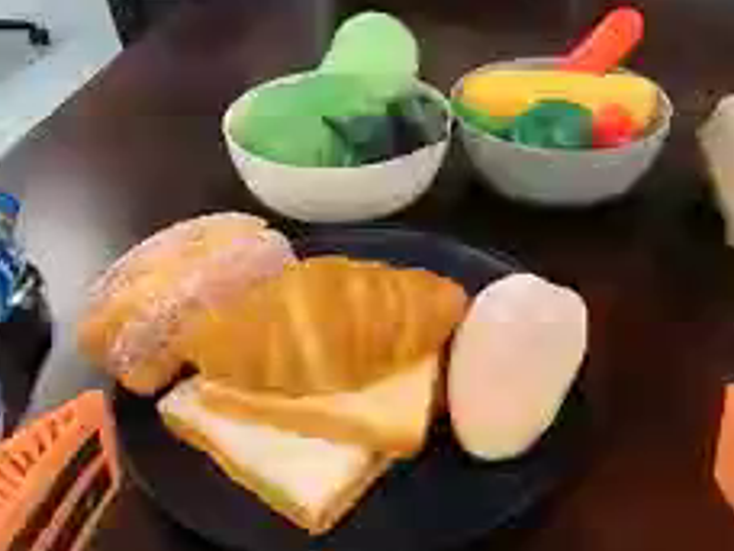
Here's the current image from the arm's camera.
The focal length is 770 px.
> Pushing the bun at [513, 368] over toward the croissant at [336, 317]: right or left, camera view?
Left
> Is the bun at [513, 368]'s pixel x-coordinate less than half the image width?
No
